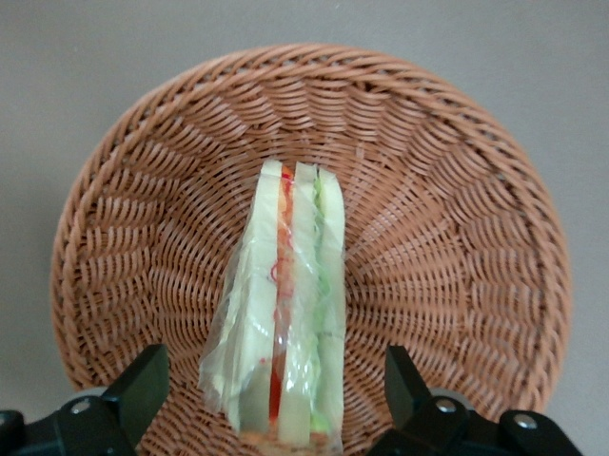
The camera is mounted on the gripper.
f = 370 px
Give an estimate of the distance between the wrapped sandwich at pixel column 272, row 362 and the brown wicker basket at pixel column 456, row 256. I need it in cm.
15.0
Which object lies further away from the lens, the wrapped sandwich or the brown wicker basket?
brown wicker basket
